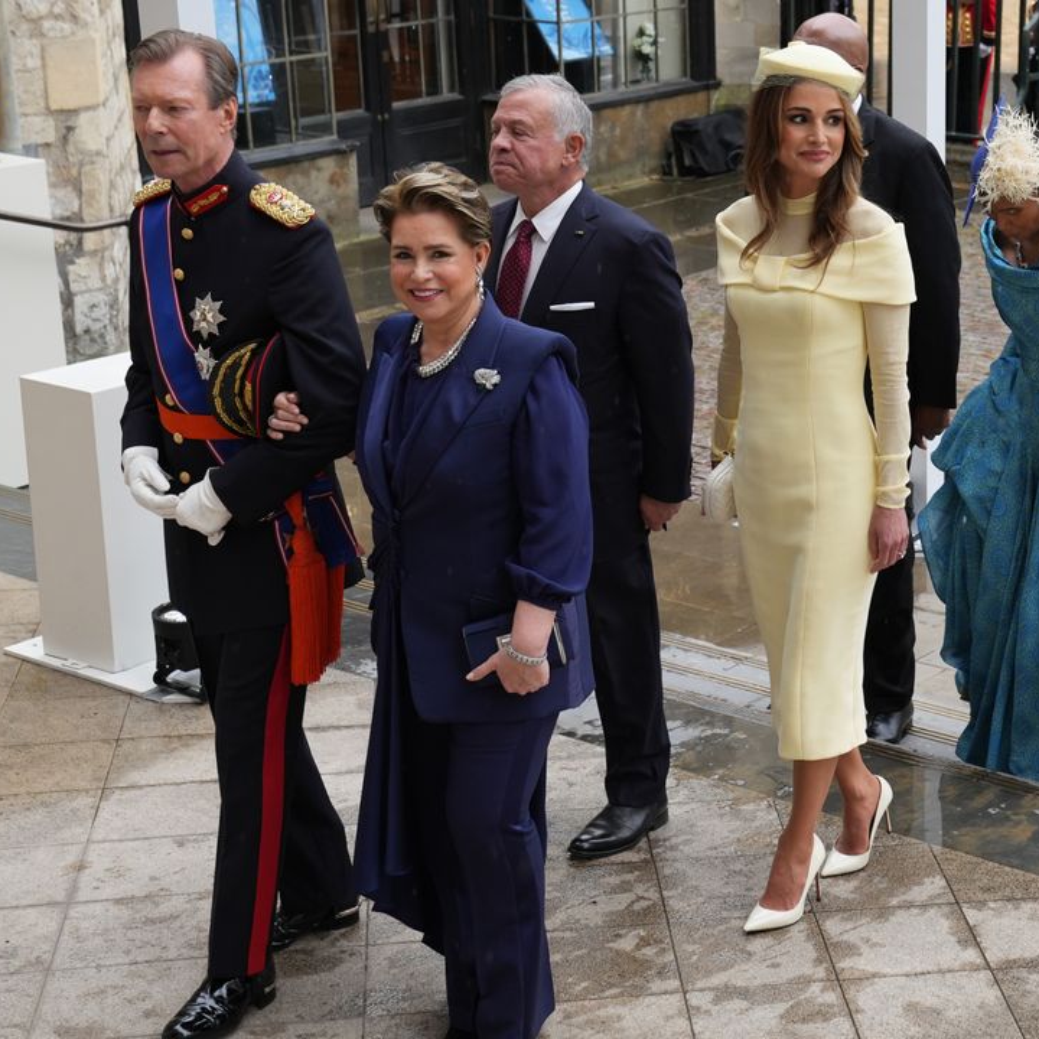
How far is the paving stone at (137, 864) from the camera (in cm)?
459.8
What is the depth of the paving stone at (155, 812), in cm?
487.5
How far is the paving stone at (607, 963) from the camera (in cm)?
414.1
